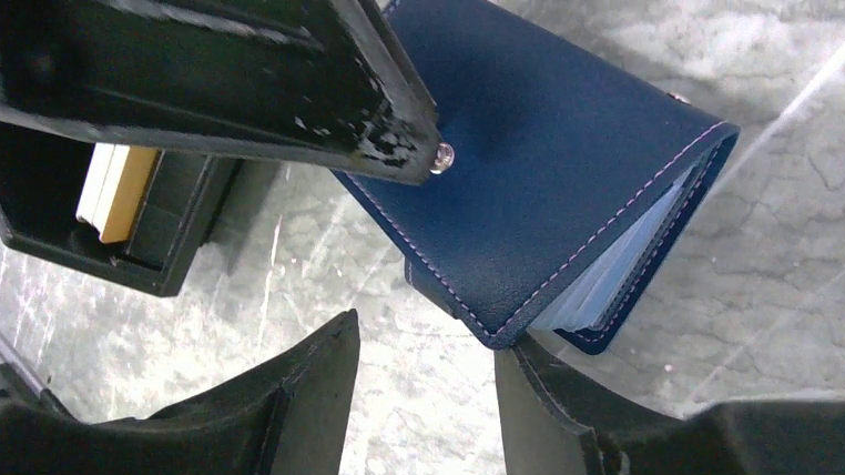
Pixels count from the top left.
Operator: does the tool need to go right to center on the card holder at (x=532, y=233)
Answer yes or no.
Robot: yes
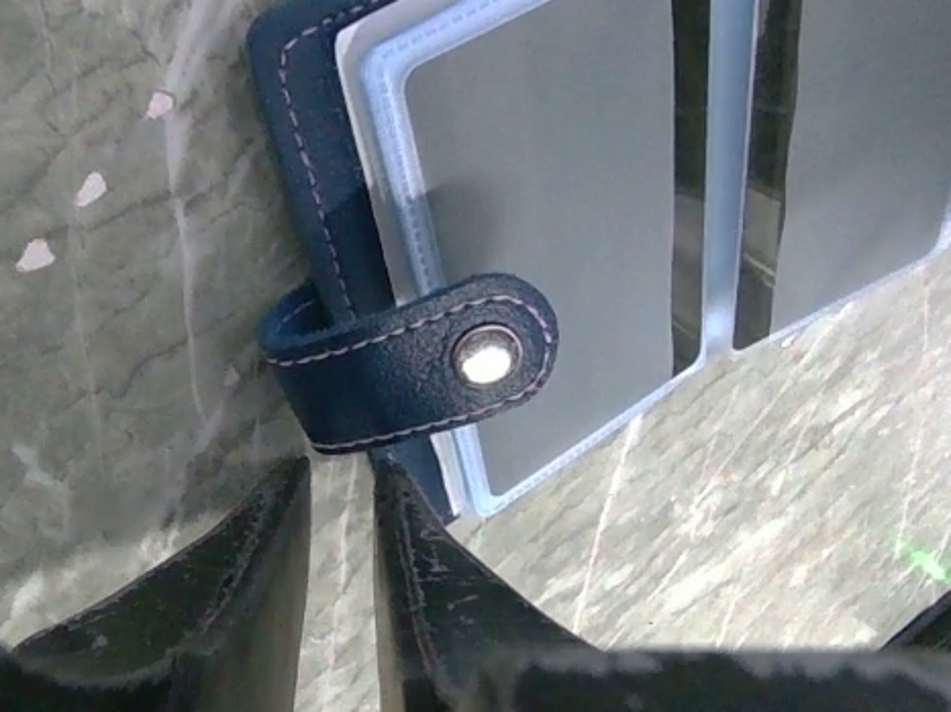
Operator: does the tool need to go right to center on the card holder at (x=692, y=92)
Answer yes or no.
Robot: yes
